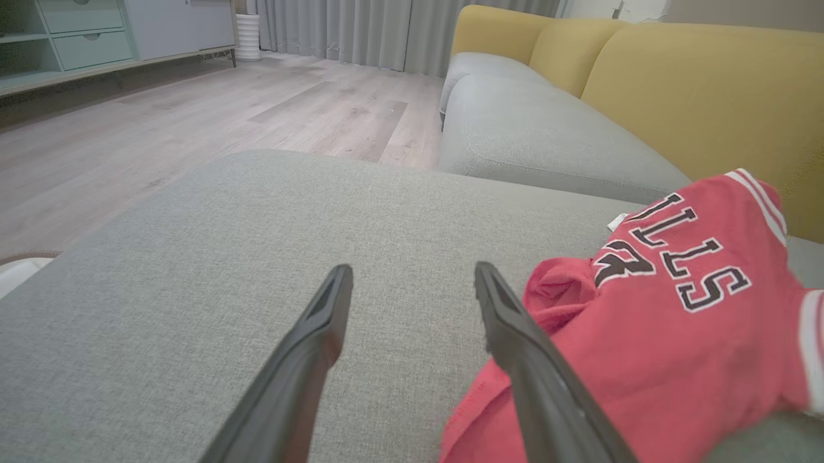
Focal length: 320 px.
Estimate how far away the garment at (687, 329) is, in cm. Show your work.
Actual size ≈ 17.0 cm
Opposite edges: (634, 214), (734, 430)
Apparent size = √((734 − 634)² + (430 − 214)²) = 238 px
Depth = focal length × actual size ÷ apparent size = 320 × 17.0 ÷ 238 = 22.9 cm
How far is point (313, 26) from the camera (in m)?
3.353
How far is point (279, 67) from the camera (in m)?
2.824
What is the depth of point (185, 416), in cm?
16.7
